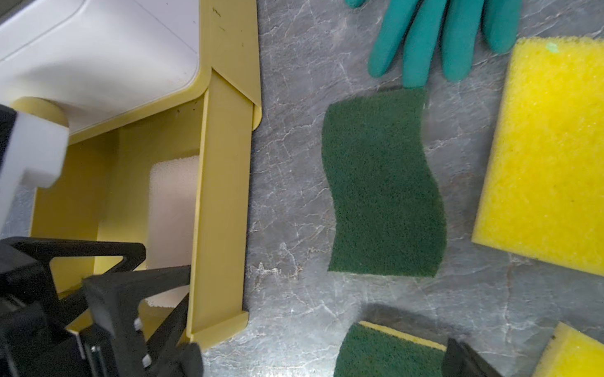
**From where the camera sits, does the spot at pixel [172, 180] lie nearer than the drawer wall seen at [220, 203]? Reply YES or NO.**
NO

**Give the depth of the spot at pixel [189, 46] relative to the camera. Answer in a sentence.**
Looking through the camera, the spot at pixel [189, 46] is about 17.7 cm away.

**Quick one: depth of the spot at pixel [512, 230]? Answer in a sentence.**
The z-distance from the camera to the spot at pixel [512, 230] is 14.4 cm.

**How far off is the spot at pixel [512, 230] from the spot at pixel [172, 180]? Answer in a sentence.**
The real-world distance between the spot at pixel [172, 180] and the spot at pixel [512, 230] is approximately 24.0 cm.

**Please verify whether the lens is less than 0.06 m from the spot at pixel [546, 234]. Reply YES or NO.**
NO

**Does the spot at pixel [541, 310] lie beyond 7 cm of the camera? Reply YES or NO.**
YES

